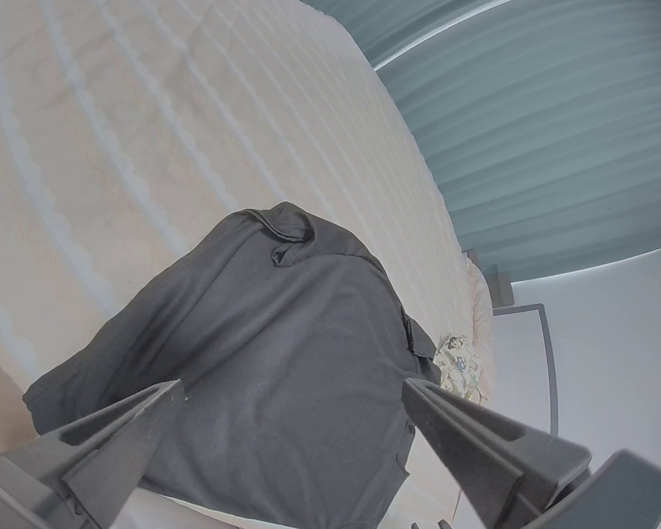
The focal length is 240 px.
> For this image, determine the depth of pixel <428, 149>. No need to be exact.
~143 cm
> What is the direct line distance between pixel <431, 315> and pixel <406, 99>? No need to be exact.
~131 cm
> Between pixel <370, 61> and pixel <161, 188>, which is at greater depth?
pixel <370, 61>
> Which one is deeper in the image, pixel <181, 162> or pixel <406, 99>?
pixel <406, 99>
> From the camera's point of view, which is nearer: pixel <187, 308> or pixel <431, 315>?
pixel <187, 308>
